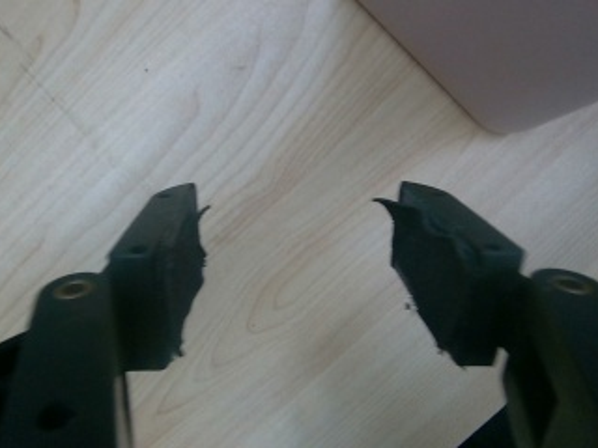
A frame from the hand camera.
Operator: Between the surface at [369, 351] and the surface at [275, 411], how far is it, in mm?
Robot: Somewhere around 66 mm.
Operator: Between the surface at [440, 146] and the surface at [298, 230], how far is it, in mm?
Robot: Somewhere around 96 mm.
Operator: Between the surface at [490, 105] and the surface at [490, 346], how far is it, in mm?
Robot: Somewhere around 167 mm.
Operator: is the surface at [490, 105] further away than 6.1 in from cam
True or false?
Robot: true
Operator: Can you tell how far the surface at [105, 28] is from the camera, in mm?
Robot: 242 mm or so.
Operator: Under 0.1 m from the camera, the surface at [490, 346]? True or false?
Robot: true
